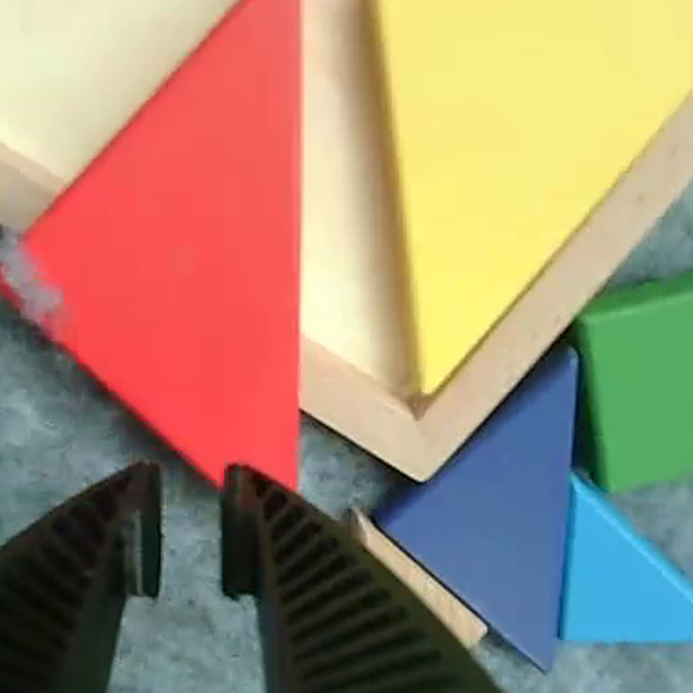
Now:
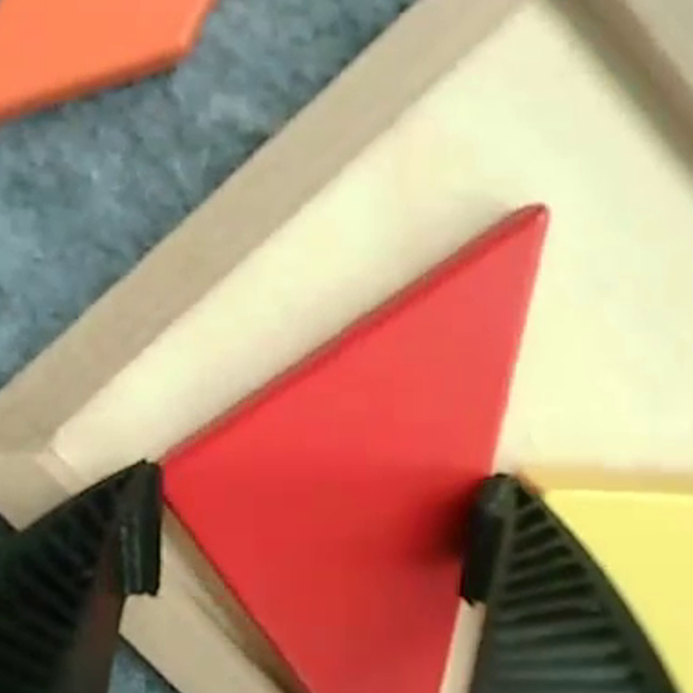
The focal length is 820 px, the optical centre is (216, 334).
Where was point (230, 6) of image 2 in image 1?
out of view
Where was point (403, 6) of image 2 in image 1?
out of view
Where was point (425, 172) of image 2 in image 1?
out of view
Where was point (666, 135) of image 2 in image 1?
out of view
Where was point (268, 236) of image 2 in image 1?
out of view
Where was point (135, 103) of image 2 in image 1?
out of view
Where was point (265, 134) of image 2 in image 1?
out of view
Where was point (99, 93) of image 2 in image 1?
out of view
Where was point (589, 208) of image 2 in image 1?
out of view
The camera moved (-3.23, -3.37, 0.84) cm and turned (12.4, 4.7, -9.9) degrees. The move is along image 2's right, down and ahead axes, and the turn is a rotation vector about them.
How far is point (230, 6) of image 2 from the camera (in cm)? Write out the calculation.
In image 1: out of view, so can't triangulate
Depth ≈ 11.8 cm
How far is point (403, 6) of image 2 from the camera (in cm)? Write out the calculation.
In image 1: out of view, so can't triangulate
Depth ≈ 11.9 cm
